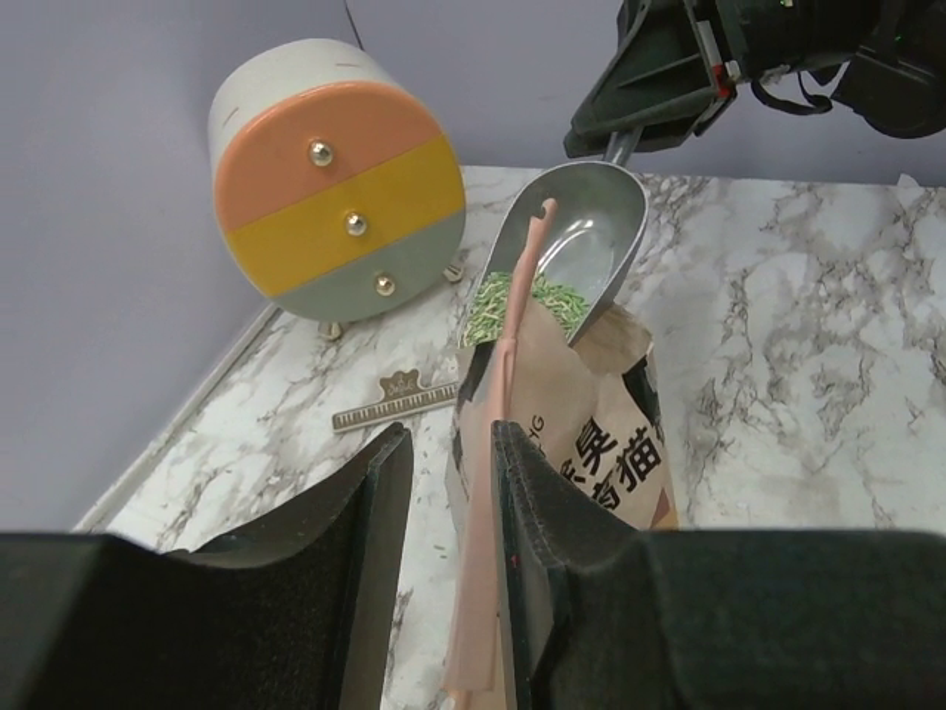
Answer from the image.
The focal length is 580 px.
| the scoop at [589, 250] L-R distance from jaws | right 7.5 centimetres |
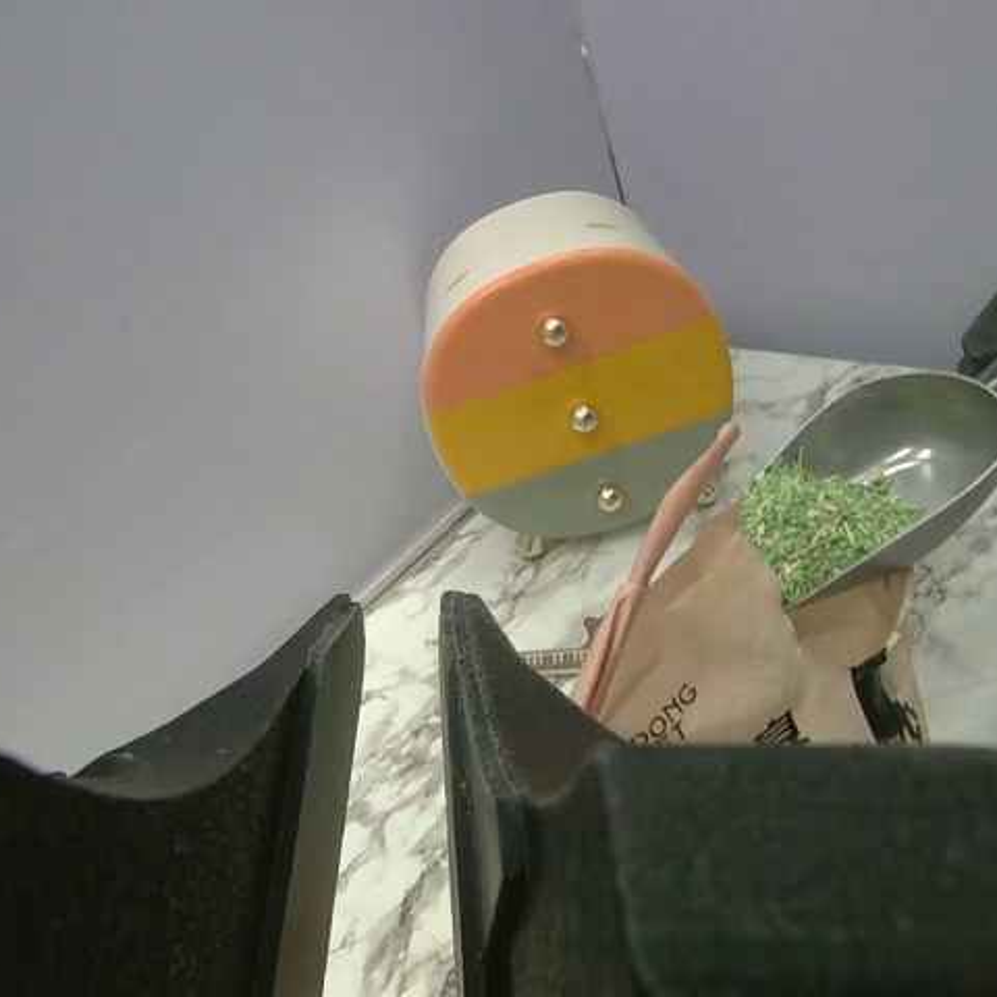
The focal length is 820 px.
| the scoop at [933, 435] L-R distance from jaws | right 22.7 centimetres |
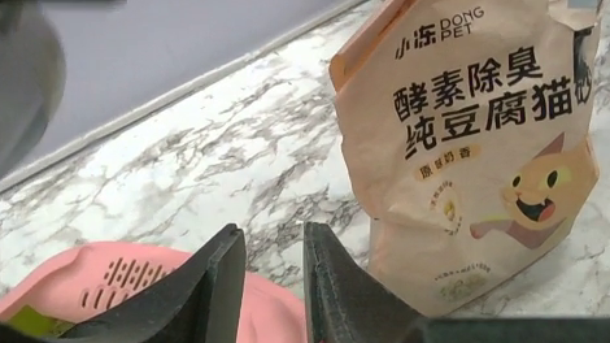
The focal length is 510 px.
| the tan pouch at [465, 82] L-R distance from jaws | right 11.7 centimetres |
